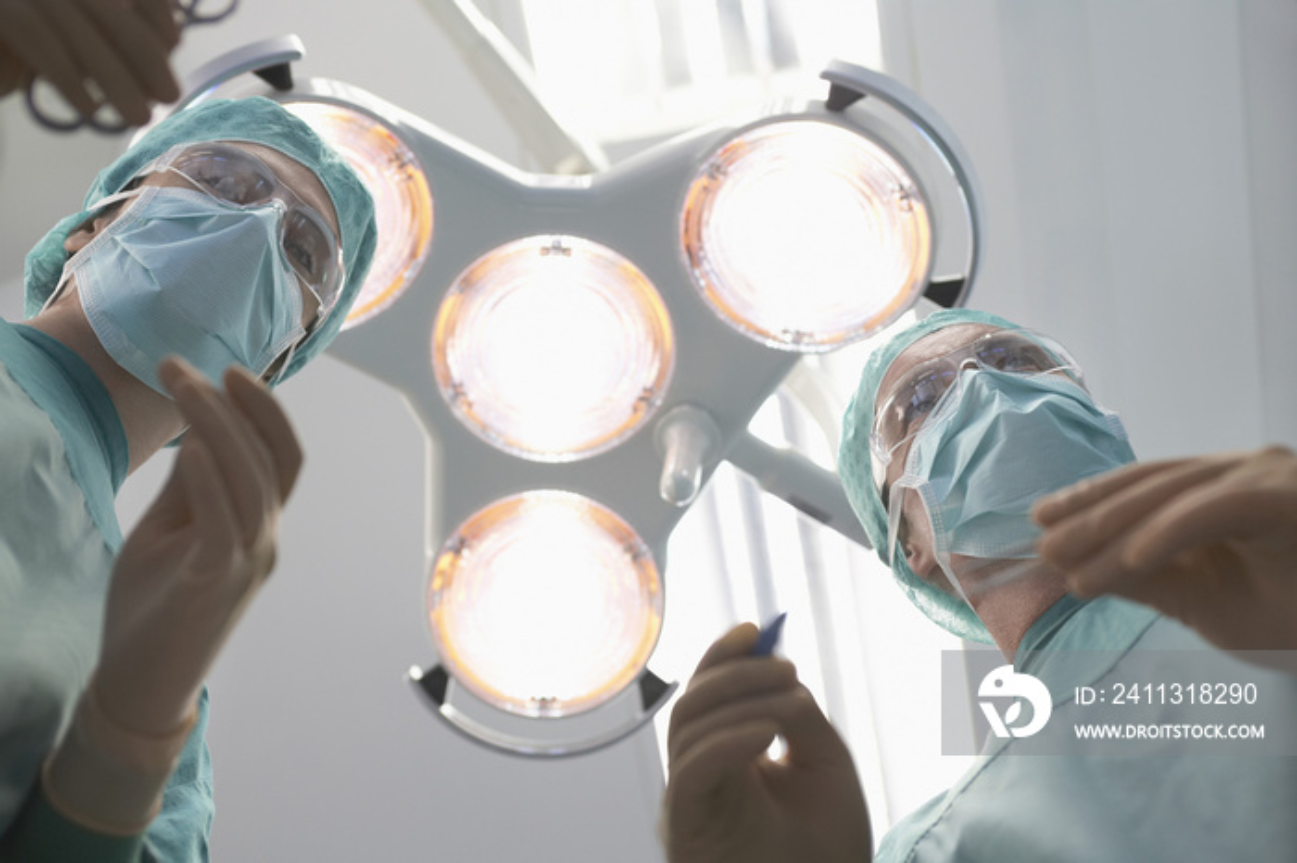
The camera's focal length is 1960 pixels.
Input: Camera-to-green surgical cap located at (x=243, y=130) range in meters?
Output: 1.34
Input: How far does the camera sit from the surgical face mask located at (x=189, y=286) in meters?
Output: 1.22
Input: For the white latex glove located at (x=180, y=586) and the clear safety glasses located at (x=945, y=373), which is farther from the camera?
Output: clear safety glasses
Input: Looking at the picture, what's the actual width of the surgical face mask located at (x=189, y=286) in meters?
Output: 0.15
Input: Could you tell me the width of the green surgical cap located at (x=243, y=130) in meters?
Output: 0.19
Input: How far is the clear safety glasses located at (x=945, y=373) from the green surgical cap located at (x=243, y=130) in meters?
Output: 0.51
